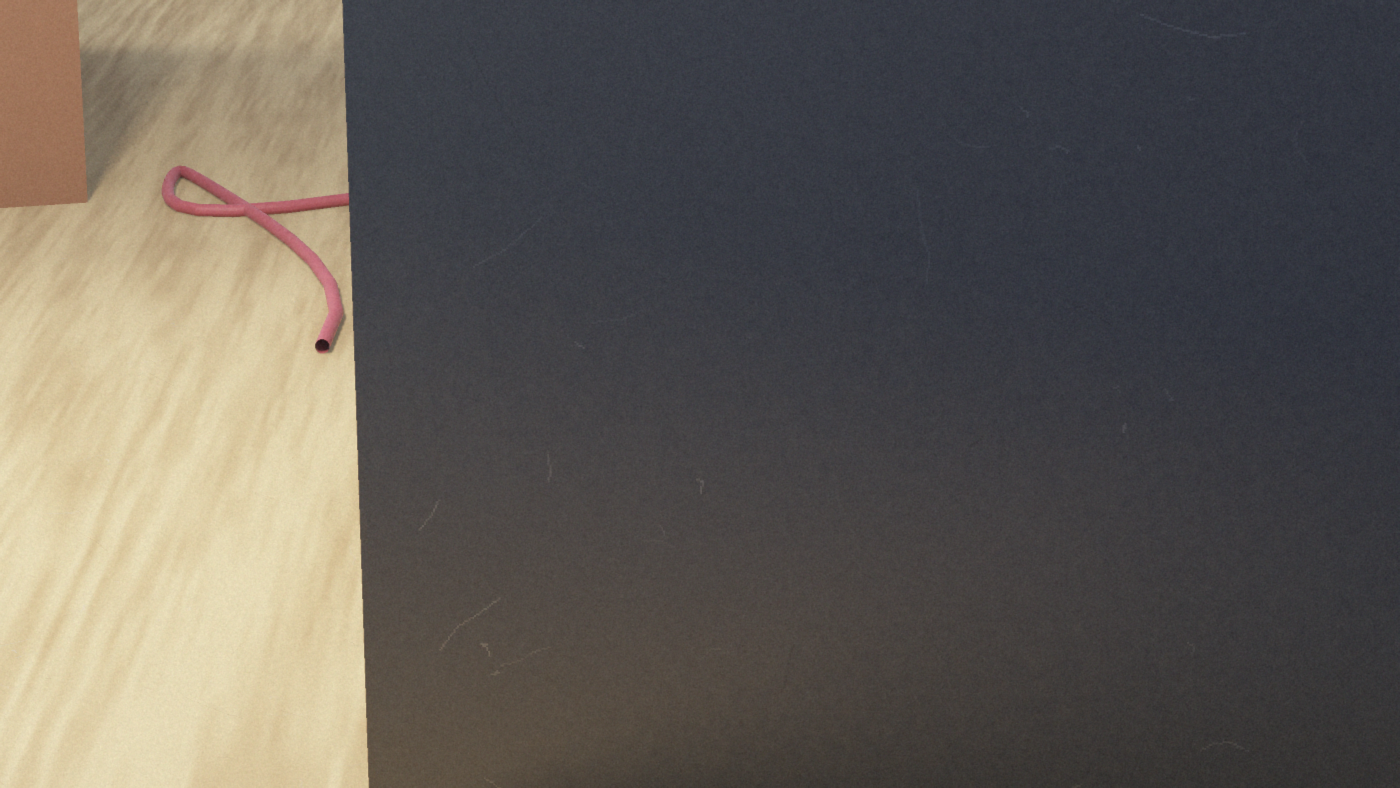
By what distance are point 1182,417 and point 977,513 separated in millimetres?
39

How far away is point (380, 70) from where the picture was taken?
0.608 meters

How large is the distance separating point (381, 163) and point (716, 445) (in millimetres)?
77

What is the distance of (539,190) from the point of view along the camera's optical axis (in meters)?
0.609

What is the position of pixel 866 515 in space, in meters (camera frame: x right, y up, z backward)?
(0.029, -0.021, -0.613)

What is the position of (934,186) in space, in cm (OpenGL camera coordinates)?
(4.0, 3.5, -59.7)

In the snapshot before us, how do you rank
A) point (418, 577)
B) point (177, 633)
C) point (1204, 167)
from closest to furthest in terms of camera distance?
point (1204, 167)
point (418, 577)
point (177, 633)

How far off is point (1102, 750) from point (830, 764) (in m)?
0.048

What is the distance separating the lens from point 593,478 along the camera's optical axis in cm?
62.0

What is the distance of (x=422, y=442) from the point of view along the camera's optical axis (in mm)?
624

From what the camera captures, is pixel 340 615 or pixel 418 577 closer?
pixel 418 577

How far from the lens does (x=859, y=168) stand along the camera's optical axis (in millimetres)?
599

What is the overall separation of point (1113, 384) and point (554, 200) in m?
0.102

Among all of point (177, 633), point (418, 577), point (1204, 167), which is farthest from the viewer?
point (177, 633)

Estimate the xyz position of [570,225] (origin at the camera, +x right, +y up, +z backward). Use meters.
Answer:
(-0.023, 0.029, -0.609)

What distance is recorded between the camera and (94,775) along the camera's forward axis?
66.7 centimetres

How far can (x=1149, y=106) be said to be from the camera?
58.8cm

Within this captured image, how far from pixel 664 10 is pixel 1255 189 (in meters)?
0.104

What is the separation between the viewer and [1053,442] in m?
0.605

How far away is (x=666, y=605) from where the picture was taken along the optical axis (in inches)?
24.55

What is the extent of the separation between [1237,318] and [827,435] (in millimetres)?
74
